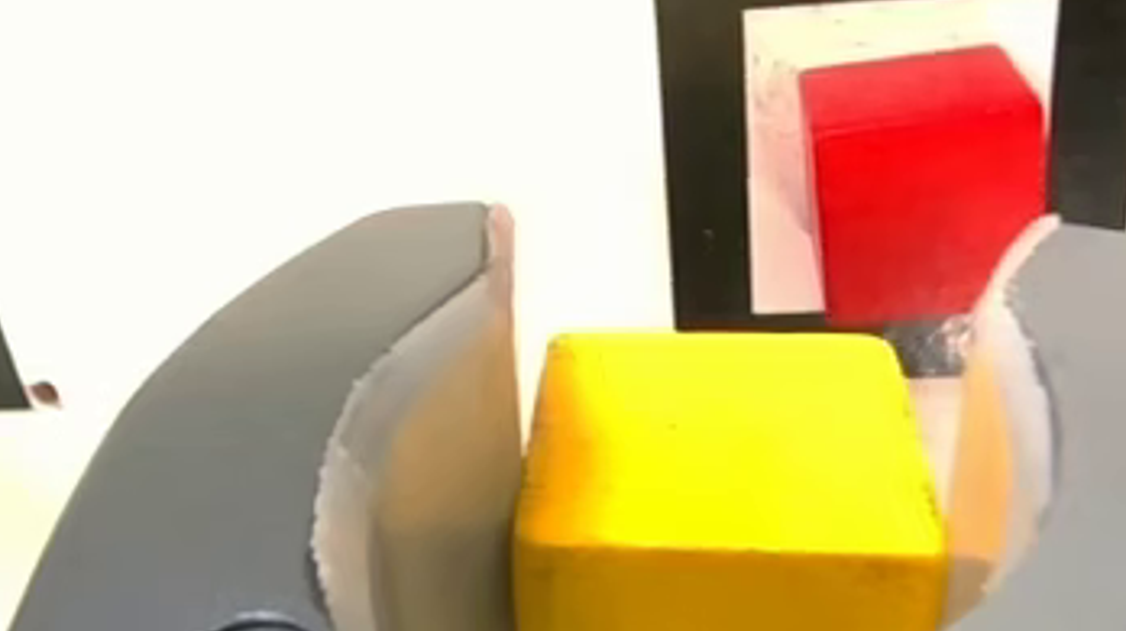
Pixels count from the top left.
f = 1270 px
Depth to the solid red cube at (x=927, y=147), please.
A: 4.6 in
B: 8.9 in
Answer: B
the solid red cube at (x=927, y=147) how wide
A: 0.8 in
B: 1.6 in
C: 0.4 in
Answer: B
